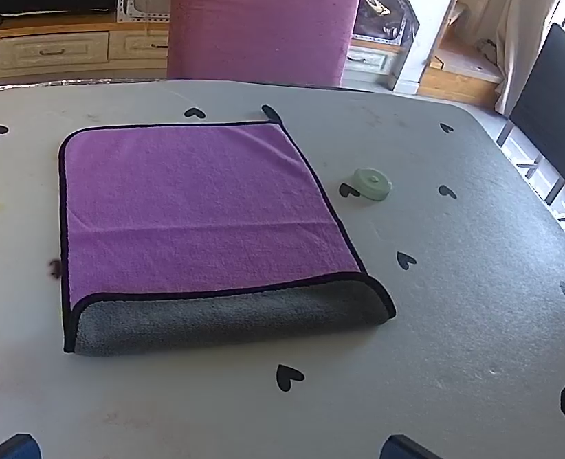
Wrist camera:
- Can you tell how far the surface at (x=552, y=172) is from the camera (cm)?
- 236.3 centimetres
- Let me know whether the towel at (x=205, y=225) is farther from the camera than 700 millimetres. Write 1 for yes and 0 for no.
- 0
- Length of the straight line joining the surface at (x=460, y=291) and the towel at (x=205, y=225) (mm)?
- 293 millimetres
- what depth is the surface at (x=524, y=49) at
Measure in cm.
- 272.1 centimetres
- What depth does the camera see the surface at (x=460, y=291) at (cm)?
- 55.9 centimetres
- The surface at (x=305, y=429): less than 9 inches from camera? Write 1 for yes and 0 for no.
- 0
